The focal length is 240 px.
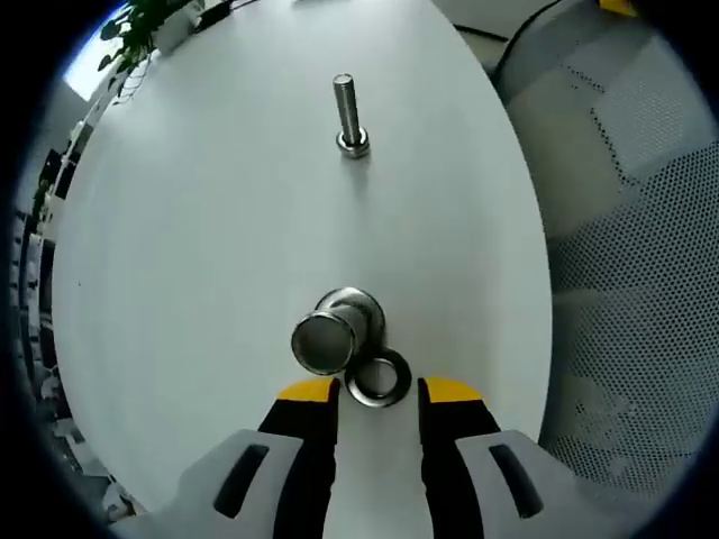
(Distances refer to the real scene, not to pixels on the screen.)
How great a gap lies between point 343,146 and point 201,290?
5.39 inches

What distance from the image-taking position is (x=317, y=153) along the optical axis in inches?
5.71

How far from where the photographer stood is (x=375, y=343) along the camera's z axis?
0.420 ft

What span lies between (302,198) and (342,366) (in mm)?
113

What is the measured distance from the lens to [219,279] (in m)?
0.137

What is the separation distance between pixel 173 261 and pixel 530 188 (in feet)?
0.919

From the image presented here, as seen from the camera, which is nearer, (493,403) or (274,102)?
(493,403)

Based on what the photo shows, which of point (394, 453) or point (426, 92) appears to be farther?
point (426, 92)

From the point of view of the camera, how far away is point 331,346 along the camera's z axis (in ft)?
0.213

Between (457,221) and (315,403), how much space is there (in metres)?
0.125

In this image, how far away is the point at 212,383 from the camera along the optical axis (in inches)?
5.07

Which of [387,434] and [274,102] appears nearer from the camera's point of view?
[387,434]

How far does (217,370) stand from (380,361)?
11.5 cm

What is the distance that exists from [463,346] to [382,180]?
11.3cm

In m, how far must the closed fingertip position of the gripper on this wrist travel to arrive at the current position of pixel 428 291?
0.053

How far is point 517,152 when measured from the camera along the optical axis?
14.2cm

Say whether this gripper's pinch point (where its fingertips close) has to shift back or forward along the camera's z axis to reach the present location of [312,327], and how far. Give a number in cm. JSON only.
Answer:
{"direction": "back", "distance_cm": 5.9}

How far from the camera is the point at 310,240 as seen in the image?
13.8 centimetres

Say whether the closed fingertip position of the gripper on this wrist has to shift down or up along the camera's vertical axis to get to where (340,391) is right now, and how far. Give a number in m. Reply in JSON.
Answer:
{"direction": "down", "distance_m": 0.019}

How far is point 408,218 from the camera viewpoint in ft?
0.454

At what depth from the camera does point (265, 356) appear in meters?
0.131

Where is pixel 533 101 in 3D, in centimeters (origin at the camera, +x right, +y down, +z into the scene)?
(16.6, -18.1, 15.8)

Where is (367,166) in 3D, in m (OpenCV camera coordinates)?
(-0.004, -0.069, 0.143)

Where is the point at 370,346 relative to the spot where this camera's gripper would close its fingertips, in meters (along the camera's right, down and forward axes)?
(0.000, -0.010, 0.003)

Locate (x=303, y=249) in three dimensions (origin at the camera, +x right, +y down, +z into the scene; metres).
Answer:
(-0.042, -0.014, 0.138)
